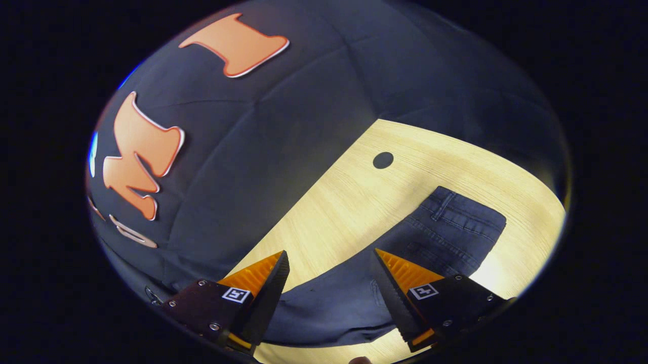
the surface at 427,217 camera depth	225mm
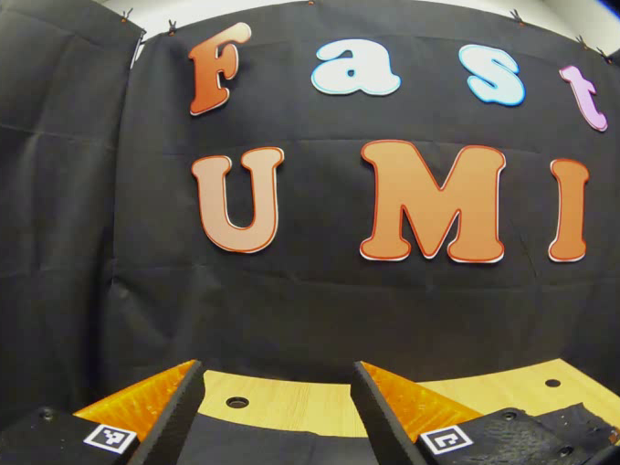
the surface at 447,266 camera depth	638mm
